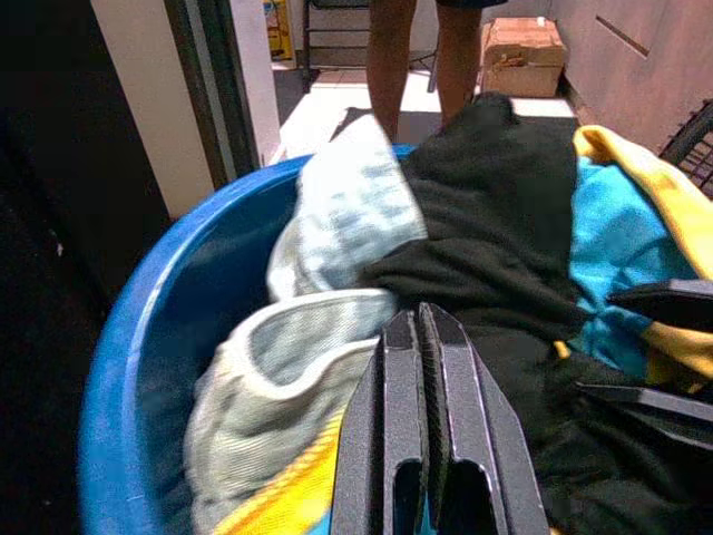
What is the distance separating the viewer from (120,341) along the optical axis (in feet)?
0.554

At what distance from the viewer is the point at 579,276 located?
0.246 meters

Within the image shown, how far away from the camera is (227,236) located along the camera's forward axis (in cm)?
24.8

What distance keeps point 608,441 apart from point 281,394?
0.439 feet

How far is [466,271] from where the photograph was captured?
216 millimetres

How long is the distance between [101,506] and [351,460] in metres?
0.090

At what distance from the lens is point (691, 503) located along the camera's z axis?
0.170 m

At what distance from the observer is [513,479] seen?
0.222 ft

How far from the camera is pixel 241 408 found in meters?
0.159

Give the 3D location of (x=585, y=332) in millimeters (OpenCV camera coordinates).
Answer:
(123, 35, 248)

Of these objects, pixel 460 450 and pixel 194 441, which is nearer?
pixel 460 450

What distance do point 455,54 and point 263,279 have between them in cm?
100.7

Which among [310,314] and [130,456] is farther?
[310,314]

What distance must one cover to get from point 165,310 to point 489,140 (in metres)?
0.182

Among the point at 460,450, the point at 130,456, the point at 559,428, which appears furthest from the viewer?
the point at 559,428

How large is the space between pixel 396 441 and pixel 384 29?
1.130 metres

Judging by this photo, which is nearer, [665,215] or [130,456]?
[130,456]

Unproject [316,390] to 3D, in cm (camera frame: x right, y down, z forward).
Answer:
(-1.6, 4.7, 17.4)

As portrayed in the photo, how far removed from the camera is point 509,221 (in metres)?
0.238

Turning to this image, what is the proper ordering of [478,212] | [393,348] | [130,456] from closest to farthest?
1. [393,348]
2. [130,456]
3. [478,212]

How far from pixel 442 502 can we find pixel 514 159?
20.1 cm

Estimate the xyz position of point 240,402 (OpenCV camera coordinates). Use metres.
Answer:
(-0.042, 0.047, 0.159)

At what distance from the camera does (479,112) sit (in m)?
0.251
